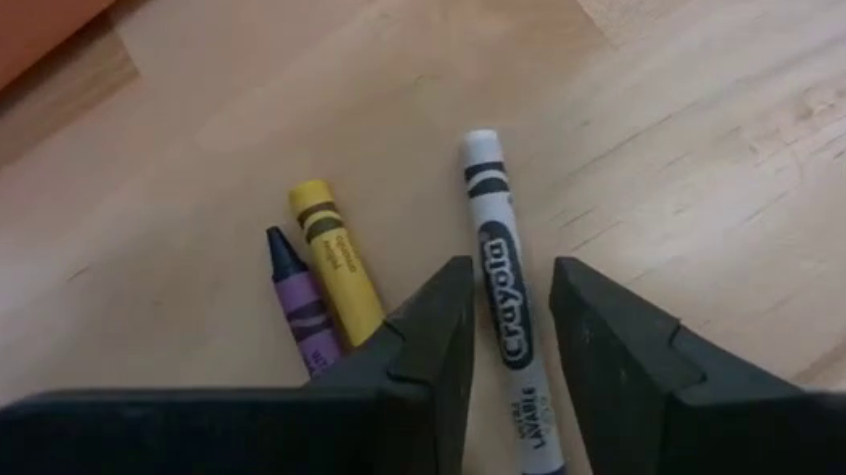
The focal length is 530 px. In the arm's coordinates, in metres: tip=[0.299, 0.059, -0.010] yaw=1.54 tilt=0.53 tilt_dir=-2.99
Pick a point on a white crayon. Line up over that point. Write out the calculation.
White crayon: at (503, 281)
Going straight down, the gripper lands at: (517, 280)
Offset right in the picture ≈ -0.003 m
Offset up in the picture ≈ -0.001 m
Picture right, in the arm's axes = (cos(yaw), sin(yaw)) = (cos(1.54), sin(1.54)) = (0.031, 1.000)
Picture up, in the arm's axes = (-sin(yaw), cos(yaw)) = (-1.000, 0.031)
Move = offset right · picture right + offset up · picture up = -0.003 · (0.031, 1.000) + (-0.001) · (-1.000, 0.031) = (0.001, -0.003) m
Target = tip + move = (0.299, 0.059) + (0.001, -0.003) = (0.300, 0.056) m
Length of the move = √(0.001² + (-0.003)²) = 0.003 m
Already lined up (within 0.02 m)? 0.003 < 0.02, so yes
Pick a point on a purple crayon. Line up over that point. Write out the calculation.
Purple crayon: at (298, 304)
Going straight down, the gripper lands at: (517, 280)
Offset right in the picture ≈ -0.046 m
Offset up in the picture ≈ -0.005 m
Picture right, in the arm's axes = (cos(yaw), sin(yaw)) = (cos(1.54), sin(1.54)) = (0.031, 1.000)
Picture up, in the arm's axes = (-sin(yaw), cos(yaw)) = (-1.000, 0.031)
Move = offset right · picture right + offset up · picture up = -0.046 · (0.031, 1.000) + (-0.005) · (-1.000, 0.031) = (0.004, -0.046) m
Target = tip + move = (0.299, 0.059) + (0.004, -0.046) = (0.303, 0.013) m
Length of the move = √(0.004² + (-0.046)²) = 0.046 m
Already lined up (within 0.02 m)? 0.046 ≥ 0.02, so no
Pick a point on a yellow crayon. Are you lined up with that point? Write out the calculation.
Yellow crayon: at (335, 257)
Going straight down, the gripper lands at: (517, 280)
Offset right in the picture ≈ -0.038 m
Offset up in the picture ≈ 0.004 m
Picture right, in the arm's axes = (cos(yaw), sin(yaw)) = (cos(1.54), sin(1.54)) = (0.031, 1.000)
Picture up, in the arm's axes = (-sin(yaw), cos(yaw)) = (-1.000, 0.031)
Move = offset right · picture right + offset up · picture up = -0.038 · (0.031, 1.000) + 0.004 · (-1.000, 0.031) = (-0.005, -0.038) m
Target = tip + move = (0.299, 0.059) + (-0.005, -0.038) = (0.294, 0.021) m
Length of the move = √((-0.005)² + (-0.038)²) = 0.038 m
Lined up (within 0.02 m)? 0.038 ≥ 0.02, so no
